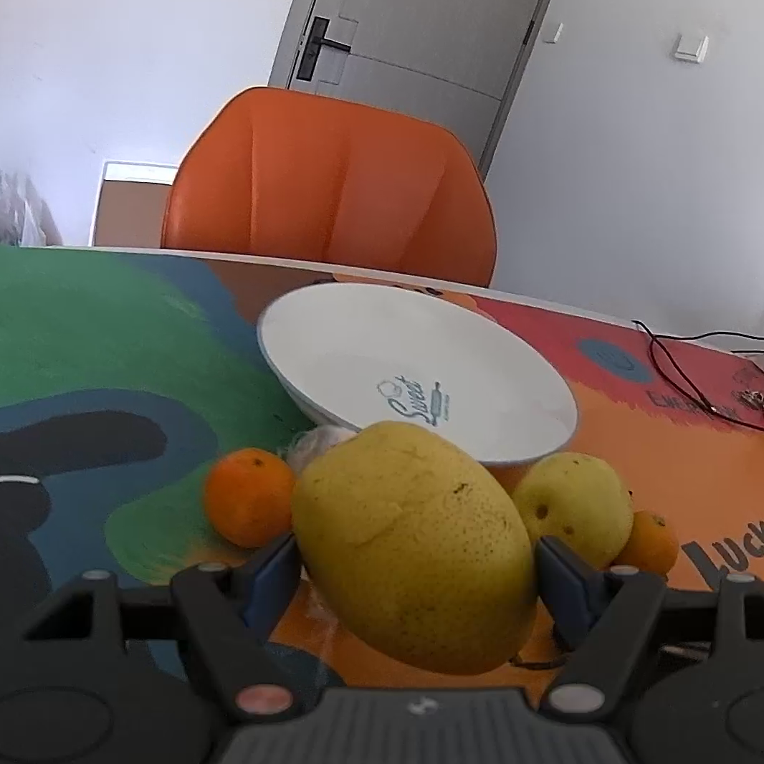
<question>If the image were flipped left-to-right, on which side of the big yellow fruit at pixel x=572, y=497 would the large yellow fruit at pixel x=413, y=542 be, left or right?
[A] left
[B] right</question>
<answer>B</answer>
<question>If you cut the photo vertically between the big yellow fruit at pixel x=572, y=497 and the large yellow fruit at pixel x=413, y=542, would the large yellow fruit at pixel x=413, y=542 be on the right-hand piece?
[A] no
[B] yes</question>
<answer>A</answer>
